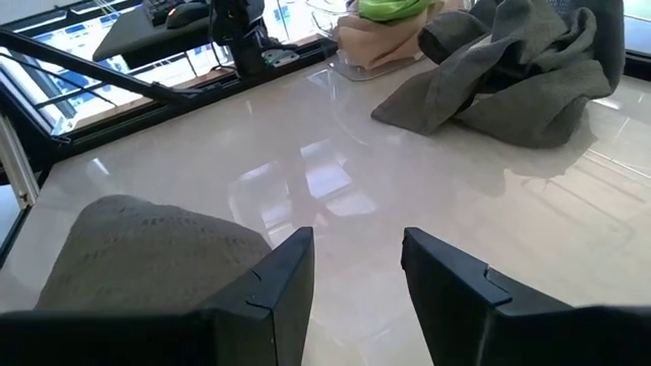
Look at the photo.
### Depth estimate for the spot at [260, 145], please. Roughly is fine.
around 442 mm

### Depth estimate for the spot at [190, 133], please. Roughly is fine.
around 516 mm

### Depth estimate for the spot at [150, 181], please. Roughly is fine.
around 434 mm

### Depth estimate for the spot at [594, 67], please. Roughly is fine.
around 310 mm

